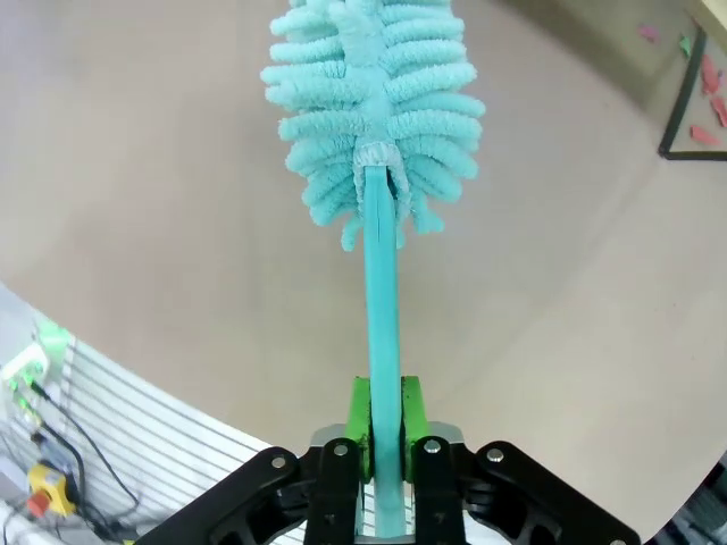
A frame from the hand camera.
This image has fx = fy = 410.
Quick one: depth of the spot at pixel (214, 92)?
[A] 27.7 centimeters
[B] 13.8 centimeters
A
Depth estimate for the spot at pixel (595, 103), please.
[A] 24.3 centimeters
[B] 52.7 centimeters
A
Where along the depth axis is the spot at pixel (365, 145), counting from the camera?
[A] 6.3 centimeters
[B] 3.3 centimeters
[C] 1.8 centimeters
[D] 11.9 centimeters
D
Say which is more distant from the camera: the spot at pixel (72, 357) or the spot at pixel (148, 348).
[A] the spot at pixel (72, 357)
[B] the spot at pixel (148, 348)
A
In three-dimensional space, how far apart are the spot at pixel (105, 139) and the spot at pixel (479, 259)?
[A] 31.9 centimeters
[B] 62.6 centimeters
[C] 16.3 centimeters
A
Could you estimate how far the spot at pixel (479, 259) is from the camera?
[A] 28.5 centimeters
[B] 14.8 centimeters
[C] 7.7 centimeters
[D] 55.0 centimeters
A
